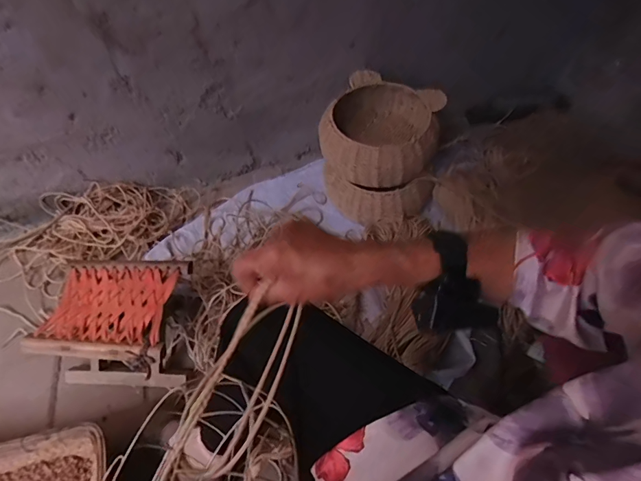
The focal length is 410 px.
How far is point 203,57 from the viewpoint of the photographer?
3.367 feet

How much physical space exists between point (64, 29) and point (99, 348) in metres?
0.68

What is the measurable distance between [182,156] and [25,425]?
783mm

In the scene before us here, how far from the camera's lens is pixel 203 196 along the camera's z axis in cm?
128.8

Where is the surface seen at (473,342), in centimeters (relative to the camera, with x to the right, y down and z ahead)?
(32.4, 21.7, 86.1)

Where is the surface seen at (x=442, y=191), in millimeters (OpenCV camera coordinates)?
(335, -135, 1115)

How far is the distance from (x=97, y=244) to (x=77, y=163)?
0.23m

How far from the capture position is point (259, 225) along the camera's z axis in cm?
121.2

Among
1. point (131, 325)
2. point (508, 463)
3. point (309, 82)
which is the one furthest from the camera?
point (309, 82)

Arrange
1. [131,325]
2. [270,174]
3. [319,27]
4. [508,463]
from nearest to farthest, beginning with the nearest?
1. [508,463]
2. [131,325]
3. [319,27]
4. [270,174]

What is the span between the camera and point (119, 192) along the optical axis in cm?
121.7

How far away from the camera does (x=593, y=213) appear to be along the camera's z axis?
964mm

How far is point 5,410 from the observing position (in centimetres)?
91.4

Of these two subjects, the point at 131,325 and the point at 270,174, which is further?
the point at 270,174

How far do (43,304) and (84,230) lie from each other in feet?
0.78

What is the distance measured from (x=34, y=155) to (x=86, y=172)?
0.13 metres

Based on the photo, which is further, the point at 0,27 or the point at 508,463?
the point at 0,27

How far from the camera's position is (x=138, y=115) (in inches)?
42.61

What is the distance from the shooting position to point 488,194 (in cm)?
105.7

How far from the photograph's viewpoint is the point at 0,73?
89.3 cm

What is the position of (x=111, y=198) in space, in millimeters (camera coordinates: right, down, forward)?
(-624, -126, 1209)

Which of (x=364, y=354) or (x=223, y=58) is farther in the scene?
(x=223, y=58)

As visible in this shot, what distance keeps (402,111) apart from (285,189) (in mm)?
442
